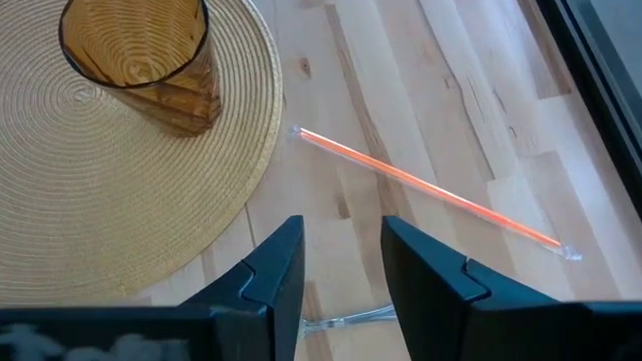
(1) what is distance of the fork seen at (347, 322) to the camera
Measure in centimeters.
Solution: About 28.4 centimeters
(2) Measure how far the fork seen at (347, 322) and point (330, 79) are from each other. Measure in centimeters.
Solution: About 22.1 centimeters
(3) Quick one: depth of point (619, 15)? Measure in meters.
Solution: About 0.379 meters
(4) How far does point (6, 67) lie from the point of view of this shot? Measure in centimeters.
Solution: About 31.1 centimeters
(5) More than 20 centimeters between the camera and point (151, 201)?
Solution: Yes
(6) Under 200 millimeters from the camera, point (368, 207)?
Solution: No
